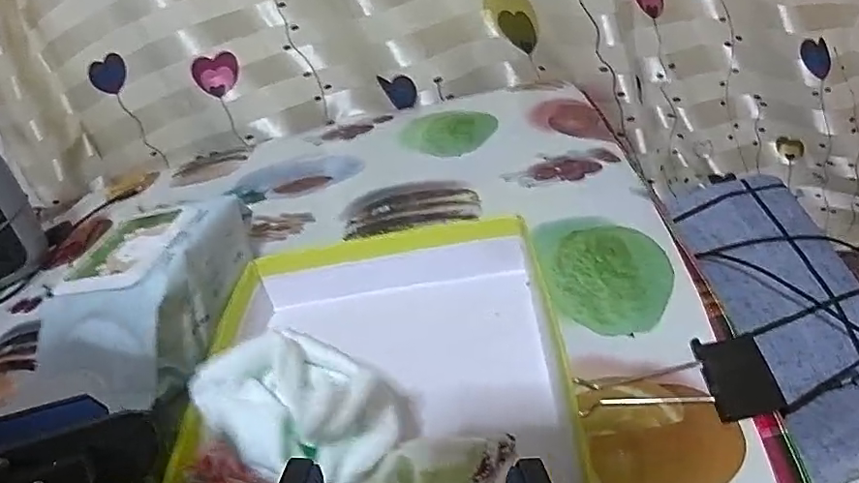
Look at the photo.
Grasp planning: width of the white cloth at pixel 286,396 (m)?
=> 0.065
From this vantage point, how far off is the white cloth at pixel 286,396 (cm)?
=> 19.9
